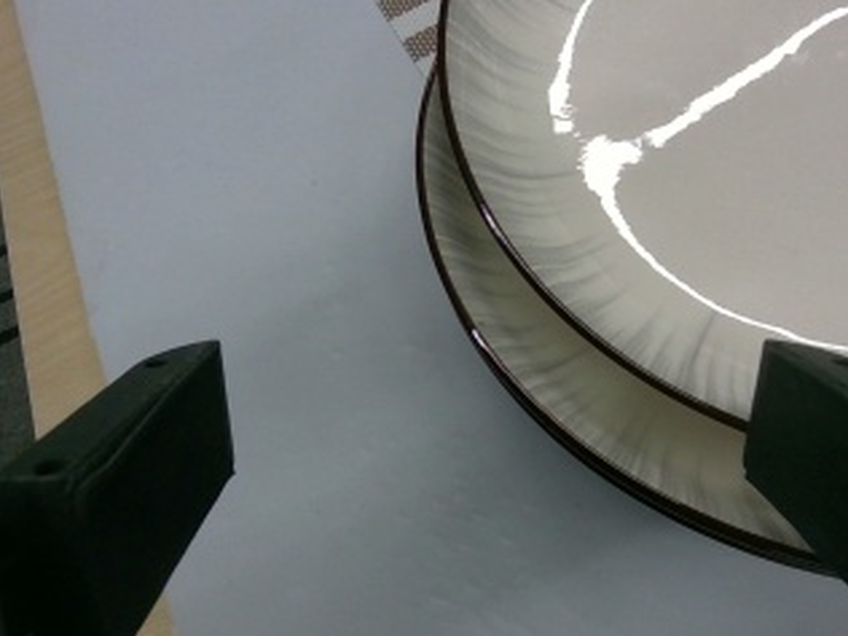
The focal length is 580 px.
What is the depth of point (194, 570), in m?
0.147
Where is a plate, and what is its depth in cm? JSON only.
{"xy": [656, 446], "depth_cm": 11.1}
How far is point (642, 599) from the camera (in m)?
0.129
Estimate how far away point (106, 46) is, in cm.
22.3
